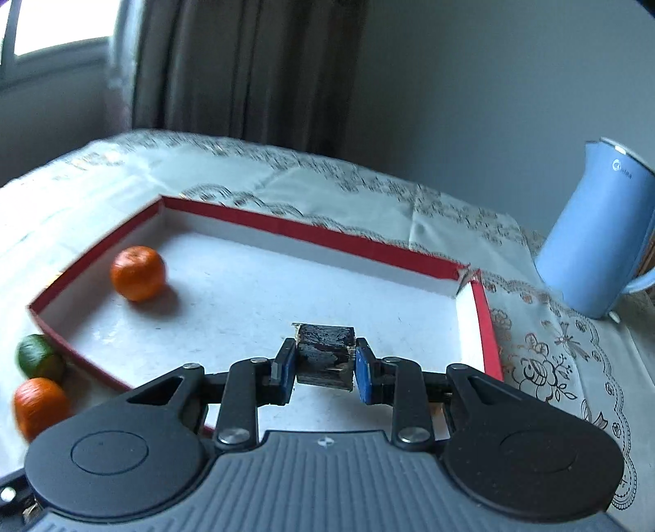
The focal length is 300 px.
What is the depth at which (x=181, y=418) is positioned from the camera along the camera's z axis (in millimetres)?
62

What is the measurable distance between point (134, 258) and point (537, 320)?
1.270 feet

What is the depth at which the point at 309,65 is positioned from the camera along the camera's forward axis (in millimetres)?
954

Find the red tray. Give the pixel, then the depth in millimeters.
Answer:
(485,327), 205 millimeters

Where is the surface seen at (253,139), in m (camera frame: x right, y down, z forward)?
(-0.232, -0.432, 0.913)

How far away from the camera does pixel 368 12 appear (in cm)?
88.3

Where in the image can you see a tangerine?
[138, 273]

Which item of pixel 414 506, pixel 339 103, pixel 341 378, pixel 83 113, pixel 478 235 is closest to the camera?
pixel 414 506

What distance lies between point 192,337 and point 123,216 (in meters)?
0.21

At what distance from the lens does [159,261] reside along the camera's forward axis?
203 mm

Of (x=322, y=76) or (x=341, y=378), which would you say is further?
(x=322, y=76)

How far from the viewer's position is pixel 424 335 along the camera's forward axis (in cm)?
23.0

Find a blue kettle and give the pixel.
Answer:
(602, 242)

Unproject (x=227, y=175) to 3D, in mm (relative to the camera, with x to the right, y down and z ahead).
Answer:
(-142, -141, 416)

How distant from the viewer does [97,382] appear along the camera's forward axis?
5.73 inches

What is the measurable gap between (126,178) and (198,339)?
33.5cm

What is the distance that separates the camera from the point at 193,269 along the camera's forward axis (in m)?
0.24

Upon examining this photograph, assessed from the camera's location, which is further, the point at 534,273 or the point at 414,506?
the point at 534,273

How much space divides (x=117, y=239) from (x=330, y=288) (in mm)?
194

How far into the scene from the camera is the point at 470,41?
0.75 meters
